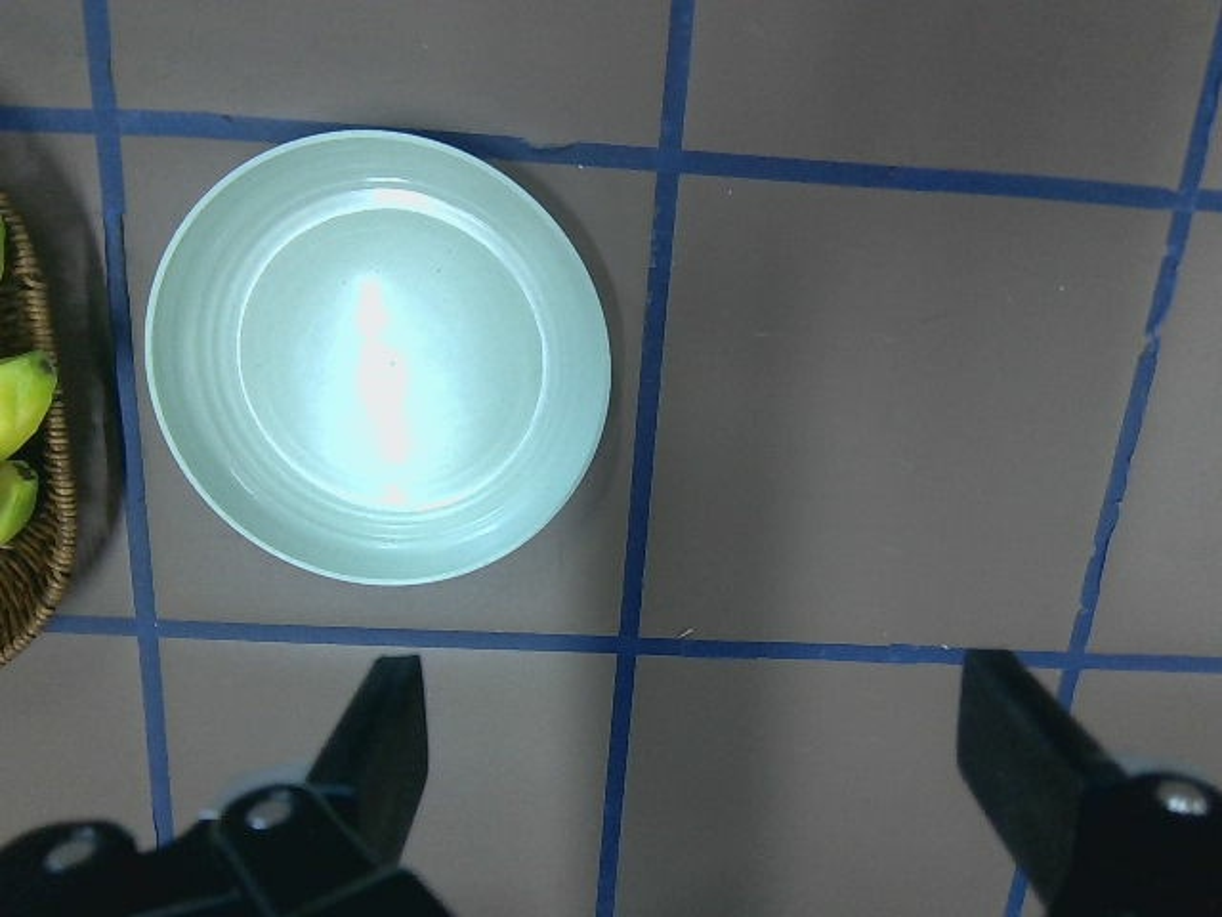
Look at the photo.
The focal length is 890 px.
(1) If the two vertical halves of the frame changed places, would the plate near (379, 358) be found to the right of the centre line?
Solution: yes
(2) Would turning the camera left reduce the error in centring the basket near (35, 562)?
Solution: yes
